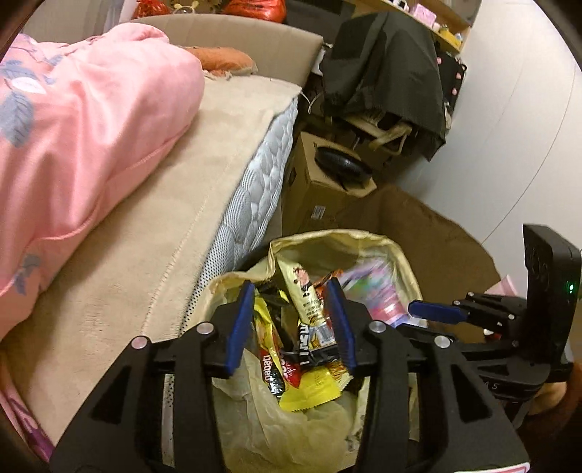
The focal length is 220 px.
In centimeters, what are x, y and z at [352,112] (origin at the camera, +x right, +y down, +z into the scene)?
(30.4, -57.1, 91.5)

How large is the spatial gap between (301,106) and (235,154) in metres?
1.02

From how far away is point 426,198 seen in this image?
1.20m

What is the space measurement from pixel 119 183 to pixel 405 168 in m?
1.79

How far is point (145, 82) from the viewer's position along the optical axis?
0.476ft

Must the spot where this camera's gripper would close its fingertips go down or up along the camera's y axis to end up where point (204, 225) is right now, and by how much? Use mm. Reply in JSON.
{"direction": "up", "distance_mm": 42}

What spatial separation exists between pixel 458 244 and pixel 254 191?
0.42 m

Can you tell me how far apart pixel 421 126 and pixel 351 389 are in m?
1.07

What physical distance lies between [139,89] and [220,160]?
0.15m

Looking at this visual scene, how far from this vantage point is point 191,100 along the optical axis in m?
0.24

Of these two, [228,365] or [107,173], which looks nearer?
[228,365]

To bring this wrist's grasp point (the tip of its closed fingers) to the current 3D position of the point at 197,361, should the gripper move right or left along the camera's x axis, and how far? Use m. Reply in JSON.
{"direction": "left", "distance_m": 0.029}

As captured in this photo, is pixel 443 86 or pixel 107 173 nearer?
pixel 107 173

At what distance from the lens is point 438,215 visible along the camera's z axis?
38.2cm

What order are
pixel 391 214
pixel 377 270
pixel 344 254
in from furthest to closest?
1. pixel 391 214
2. pixel 344 254
3. pixel 377 270

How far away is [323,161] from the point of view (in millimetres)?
820

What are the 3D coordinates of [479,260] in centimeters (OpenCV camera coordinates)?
(45.6, 6.6, 38.4)

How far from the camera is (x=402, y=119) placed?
0.90 metres

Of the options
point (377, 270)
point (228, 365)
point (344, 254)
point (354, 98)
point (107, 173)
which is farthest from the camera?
point (354, 98)

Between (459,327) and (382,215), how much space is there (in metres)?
0.21

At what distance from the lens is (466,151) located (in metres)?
0.88

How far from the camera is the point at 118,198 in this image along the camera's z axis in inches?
5.96

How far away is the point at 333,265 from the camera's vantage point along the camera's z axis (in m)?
0.27

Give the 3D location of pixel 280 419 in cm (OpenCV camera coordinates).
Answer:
(-0.5, 11.9, 10.5)

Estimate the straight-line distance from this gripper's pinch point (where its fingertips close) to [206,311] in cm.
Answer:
5.8

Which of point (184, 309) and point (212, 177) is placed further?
point (212, 177)

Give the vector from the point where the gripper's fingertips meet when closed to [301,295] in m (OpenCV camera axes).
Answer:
(0.013, 0.027, 0.084)
